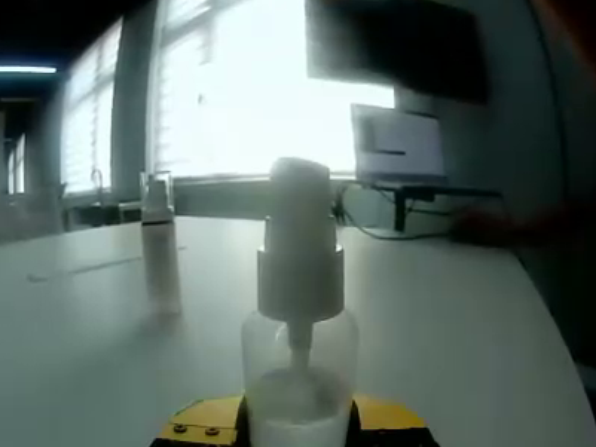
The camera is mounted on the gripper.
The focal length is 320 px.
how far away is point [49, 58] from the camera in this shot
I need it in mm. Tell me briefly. Estimated at 2610mm.
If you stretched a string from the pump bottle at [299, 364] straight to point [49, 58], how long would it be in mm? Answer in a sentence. I'd say 4510mm.
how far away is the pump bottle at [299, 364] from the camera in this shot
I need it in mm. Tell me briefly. Approximately 70mm.
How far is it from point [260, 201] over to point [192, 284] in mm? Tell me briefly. Somewhere around 1307mm.
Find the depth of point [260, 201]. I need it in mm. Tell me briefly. Approximately 1628mm.
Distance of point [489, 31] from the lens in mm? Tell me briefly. 780mm.
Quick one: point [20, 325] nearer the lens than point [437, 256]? yep
